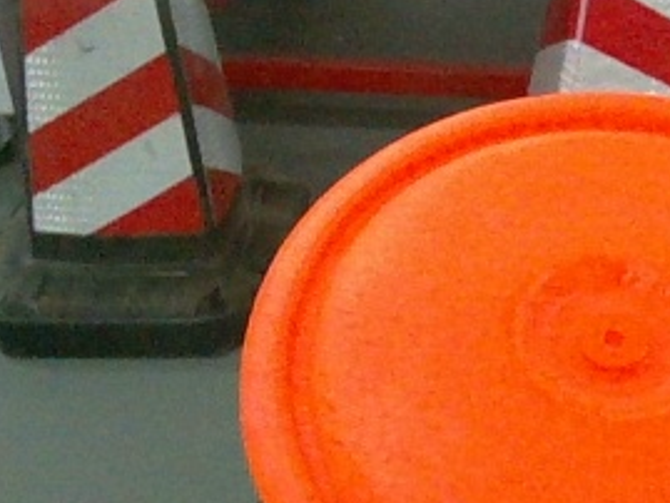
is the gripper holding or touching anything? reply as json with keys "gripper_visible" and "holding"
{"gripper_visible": false, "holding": null}

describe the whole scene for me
a bright, round plastic-looking object with a raised rim fills much of the right side, close to the camera. behind it on a grey surface is a marker with slanted stripes and a dark base, with part of another striped one at the top right. a red bar runs across the background between them.

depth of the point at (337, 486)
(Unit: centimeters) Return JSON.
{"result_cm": 6.1}

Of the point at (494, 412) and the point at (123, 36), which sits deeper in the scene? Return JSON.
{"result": "point at (123, 36)"}

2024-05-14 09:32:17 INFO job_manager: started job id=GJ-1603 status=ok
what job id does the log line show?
the job id is GJ-1603.

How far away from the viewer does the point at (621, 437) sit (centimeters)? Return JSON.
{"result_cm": 6.0}

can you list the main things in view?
round orange disc-like object, striped traffic markers, red bar

